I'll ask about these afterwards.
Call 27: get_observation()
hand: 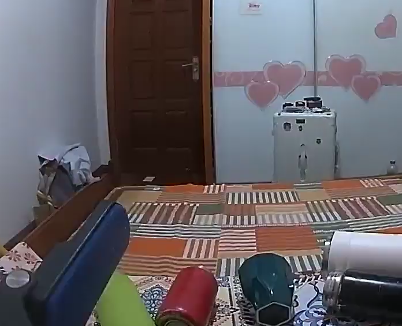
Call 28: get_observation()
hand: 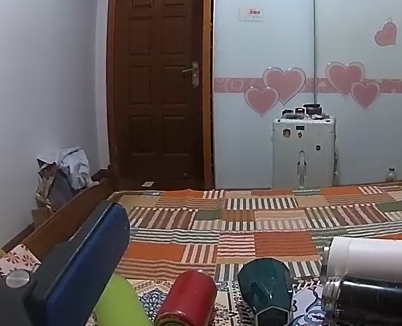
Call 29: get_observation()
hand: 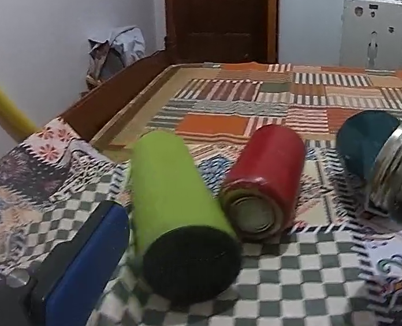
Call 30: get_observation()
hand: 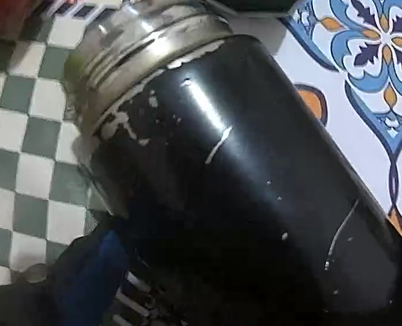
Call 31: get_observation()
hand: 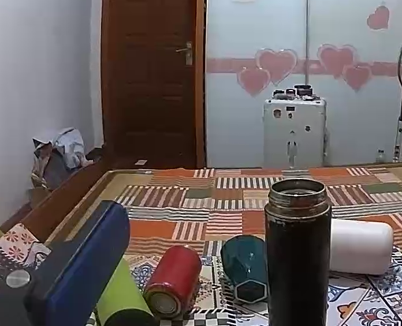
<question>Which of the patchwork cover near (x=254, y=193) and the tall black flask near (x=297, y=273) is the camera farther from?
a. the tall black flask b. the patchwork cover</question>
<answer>b.</answer>
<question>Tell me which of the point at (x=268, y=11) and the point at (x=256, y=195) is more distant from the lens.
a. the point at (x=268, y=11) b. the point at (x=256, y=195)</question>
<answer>a.</answer>
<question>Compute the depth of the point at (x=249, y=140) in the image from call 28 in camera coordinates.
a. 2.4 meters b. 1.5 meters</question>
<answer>a.</answer>
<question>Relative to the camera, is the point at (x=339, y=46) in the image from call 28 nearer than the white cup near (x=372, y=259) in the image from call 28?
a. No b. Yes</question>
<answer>a.</answer>
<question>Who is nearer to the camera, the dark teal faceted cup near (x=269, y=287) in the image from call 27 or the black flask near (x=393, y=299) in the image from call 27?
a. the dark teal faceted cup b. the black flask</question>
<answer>b.</answer>
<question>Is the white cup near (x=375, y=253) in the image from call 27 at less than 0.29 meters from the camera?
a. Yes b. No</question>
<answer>b.</answer>
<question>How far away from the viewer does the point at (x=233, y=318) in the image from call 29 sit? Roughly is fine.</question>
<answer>0.2 meters</answer>
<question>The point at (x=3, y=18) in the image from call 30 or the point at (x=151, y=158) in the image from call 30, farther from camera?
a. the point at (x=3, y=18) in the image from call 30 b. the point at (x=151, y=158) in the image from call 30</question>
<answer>a.</answer>
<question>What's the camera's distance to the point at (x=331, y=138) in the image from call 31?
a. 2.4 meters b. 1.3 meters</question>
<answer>a.</answer>
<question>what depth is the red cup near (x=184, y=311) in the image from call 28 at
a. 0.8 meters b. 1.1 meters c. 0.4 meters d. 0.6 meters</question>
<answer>c.</answer>
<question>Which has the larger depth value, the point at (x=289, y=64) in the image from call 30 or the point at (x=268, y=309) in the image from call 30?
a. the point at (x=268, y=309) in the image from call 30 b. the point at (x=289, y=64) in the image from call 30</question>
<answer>b.</answer>
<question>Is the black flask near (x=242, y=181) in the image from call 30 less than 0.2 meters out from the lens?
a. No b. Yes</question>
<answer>b.</answer>
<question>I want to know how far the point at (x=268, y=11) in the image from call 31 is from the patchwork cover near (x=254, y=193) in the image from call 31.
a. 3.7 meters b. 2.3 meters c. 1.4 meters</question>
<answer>c.</answer>
